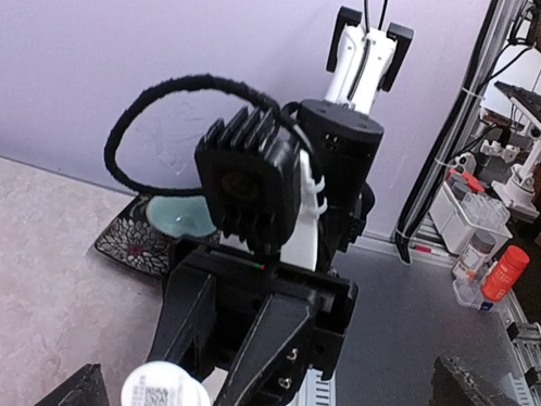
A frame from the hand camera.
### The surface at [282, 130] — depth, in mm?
approx. 133 mm

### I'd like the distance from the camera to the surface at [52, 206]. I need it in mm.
approx. 616 mm

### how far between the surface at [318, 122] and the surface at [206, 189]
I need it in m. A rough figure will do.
approx. 0.10 m

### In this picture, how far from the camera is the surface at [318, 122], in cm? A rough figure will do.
approx. 22 cm

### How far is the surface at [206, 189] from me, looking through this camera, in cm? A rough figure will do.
approx. 15 cm

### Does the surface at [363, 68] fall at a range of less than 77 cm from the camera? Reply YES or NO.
YES

